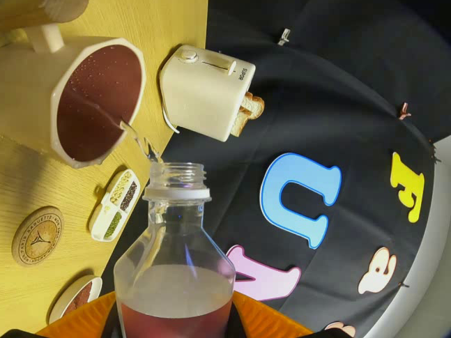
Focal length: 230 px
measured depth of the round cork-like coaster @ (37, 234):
17.5 centimeters.
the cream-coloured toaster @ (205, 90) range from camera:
39.4 centimeters.
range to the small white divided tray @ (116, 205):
36.5 centimeters.
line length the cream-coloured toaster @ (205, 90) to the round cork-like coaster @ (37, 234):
36.7 centimeters.
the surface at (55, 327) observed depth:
5.8 centimeters.
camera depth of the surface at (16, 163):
13.9 centimeters.
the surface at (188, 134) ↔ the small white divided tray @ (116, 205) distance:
47.5 centimeters.
